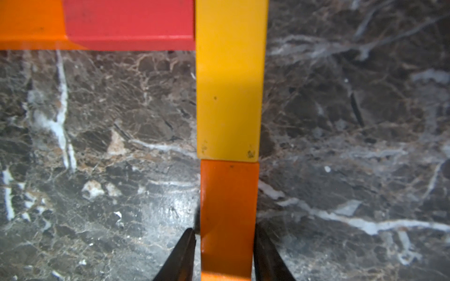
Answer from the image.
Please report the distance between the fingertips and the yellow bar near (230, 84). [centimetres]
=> About 7.9 centimetres from the yellow bar near (230, 84).
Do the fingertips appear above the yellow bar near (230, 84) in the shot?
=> No.
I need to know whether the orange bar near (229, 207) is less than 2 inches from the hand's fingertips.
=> Yes
